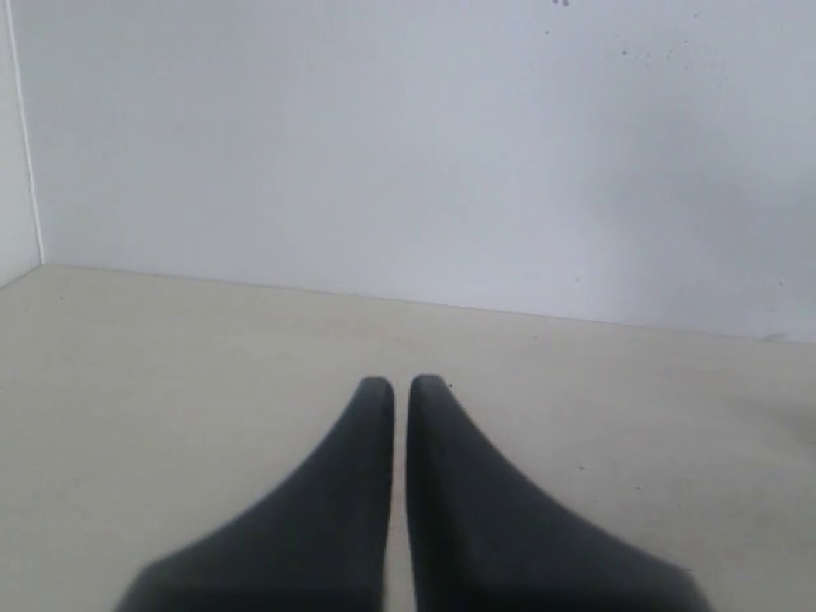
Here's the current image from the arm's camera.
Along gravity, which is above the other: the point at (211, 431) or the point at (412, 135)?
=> The point at (412, 135) is higher.
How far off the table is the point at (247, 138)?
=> It's 17.8 cm up.
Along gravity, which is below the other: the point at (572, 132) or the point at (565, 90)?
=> It's the point at (572, 132).
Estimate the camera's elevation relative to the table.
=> It's 30.0 cm up.
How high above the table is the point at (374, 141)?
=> Its height is 18.5 cm.
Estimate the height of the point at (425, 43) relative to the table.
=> It's 28.3 cm up.
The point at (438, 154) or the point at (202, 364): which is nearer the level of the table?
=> It's the point at (202, 364).
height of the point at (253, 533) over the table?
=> It's 24.6 cm up.
